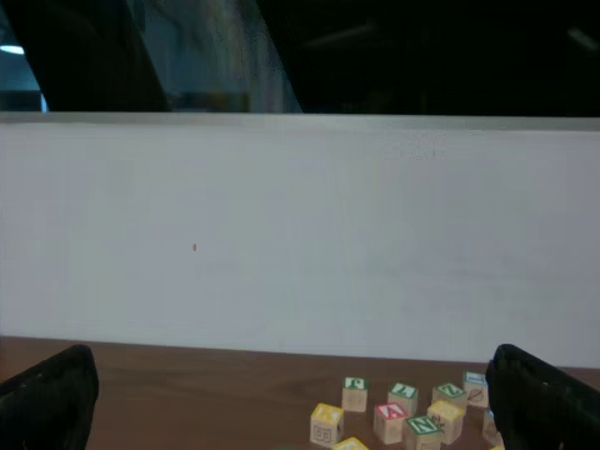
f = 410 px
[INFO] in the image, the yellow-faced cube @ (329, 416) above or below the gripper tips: below
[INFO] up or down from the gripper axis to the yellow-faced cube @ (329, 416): down
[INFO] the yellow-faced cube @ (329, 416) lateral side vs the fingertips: right
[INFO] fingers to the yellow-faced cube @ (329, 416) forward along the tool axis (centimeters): 23.6
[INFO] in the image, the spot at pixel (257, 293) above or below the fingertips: above
